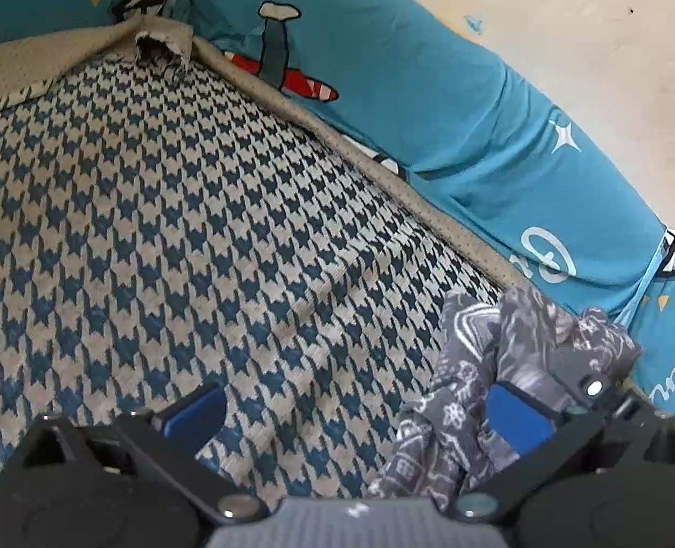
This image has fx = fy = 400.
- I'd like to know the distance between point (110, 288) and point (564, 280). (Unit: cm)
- Somewhere around 43.5cm.
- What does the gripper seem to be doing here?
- It seems to be picking up or moving a piece of grey patterned fabric.
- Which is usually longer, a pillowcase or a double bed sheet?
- A double bed sheet is usually longer than a pillowcase.
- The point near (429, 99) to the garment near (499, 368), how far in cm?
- About 28.1cm apart.
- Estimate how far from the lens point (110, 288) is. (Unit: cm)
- Somewhere near 20.0cm.
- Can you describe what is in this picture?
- A gripper with blue pads is over a houndstooth-patterned cloth, with a crumpled grey patterned fabric by its right finger and a blue printed fabric behind.
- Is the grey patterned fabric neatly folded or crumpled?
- Crumpled in a heap
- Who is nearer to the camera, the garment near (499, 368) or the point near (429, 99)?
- It's the garment.
